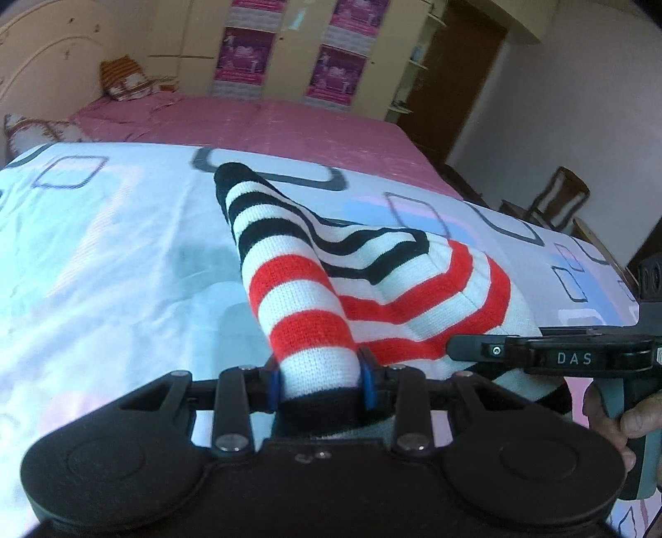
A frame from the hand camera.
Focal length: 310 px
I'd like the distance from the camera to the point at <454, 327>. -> 20.1 cm
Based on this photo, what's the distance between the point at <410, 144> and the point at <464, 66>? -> 179.7 cm
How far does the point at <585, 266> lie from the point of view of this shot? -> 70.2 cm
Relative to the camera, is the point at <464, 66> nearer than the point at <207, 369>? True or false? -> False
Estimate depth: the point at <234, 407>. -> 7.4 cm
